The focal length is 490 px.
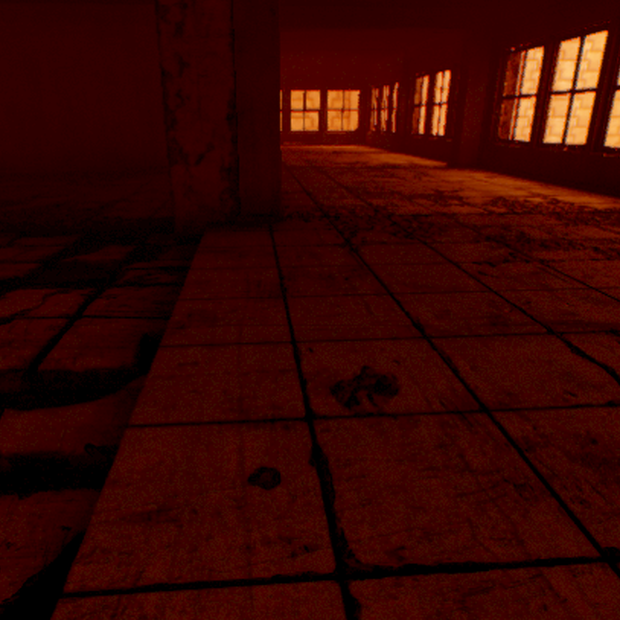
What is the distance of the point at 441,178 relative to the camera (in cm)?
777

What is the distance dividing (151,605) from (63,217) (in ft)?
14.6

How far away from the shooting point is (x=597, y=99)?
6322 mm

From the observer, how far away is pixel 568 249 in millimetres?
3551

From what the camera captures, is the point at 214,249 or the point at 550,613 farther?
the point at 214,249

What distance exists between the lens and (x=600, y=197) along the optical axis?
596 cm

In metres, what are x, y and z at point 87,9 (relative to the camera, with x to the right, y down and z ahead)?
(-3.66, -4.93, 7.78)

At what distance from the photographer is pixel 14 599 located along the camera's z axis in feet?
3.27

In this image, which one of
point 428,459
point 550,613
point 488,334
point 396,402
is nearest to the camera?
point 550,613

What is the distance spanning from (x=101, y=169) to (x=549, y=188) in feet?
24.0

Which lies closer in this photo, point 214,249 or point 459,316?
point 459,316

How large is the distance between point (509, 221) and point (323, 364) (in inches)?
131

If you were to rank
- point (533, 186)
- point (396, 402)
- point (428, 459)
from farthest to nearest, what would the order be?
point (533, 186) → point (396, 402) → point (428, 459)

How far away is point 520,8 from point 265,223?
20.9ft

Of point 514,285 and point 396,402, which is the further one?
point 514,285

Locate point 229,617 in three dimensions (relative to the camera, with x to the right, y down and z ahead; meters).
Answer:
(-0.15, 0.56, 0.89)

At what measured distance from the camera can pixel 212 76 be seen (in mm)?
3920

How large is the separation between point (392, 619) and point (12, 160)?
32.3ft

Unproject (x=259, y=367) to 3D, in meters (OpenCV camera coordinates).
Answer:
(-0.19, 0.21, 1.80)

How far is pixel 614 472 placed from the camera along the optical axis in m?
1.30

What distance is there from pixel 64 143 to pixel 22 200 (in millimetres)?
3492

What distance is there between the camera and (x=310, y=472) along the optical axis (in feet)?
4.16

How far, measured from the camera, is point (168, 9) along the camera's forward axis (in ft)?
12.2
